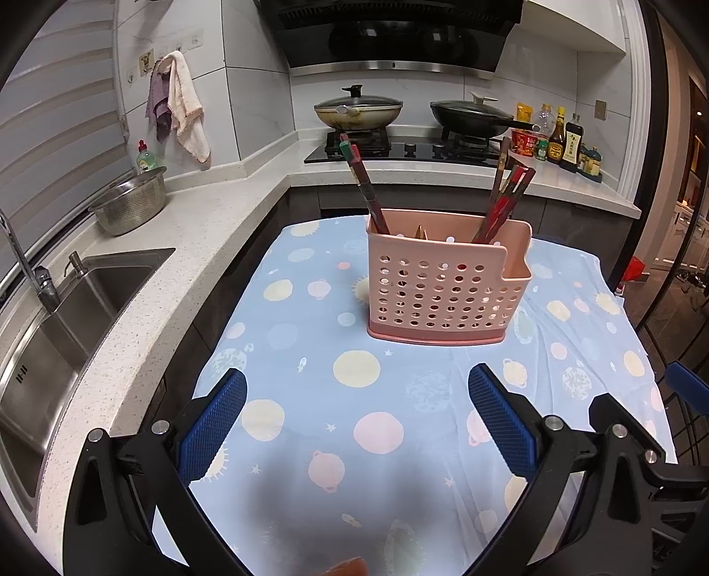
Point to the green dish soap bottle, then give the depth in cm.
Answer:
(144, 158), 61.9 centimetres
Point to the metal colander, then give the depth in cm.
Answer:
(130, 207), 50.7 centimetres
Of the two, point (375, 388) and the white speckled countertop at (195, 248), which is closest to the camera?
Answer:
point (375, 388)
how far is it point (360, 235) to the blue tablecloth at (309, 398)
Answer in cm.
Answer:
around 32.6 centimetres
